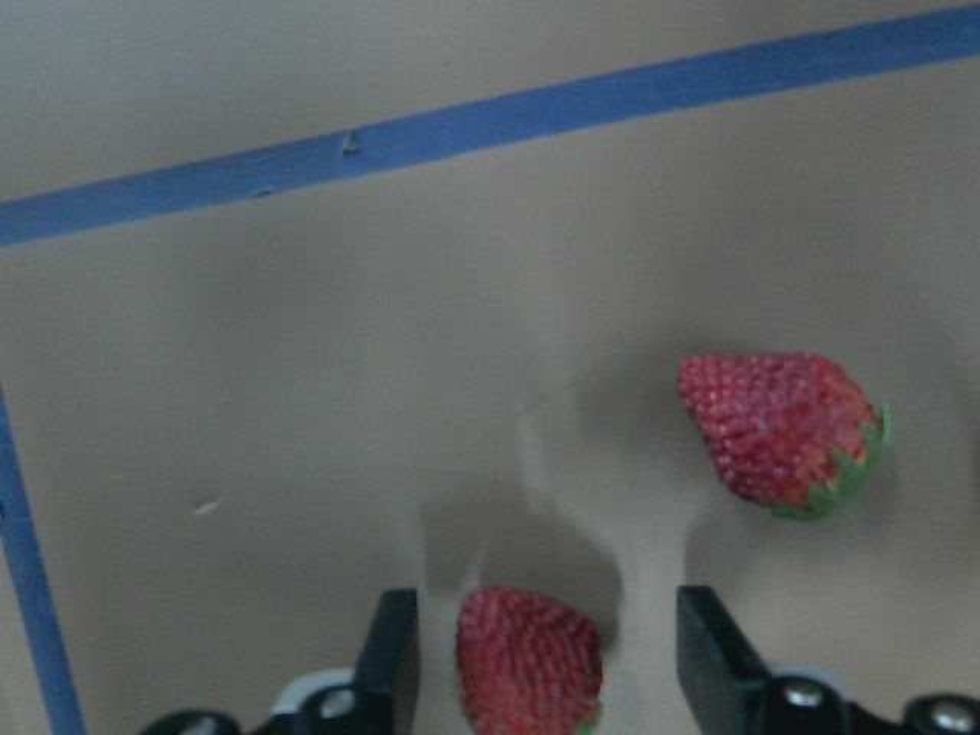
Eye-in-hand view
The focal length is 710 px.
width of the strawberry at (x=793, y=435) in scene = 0.034m
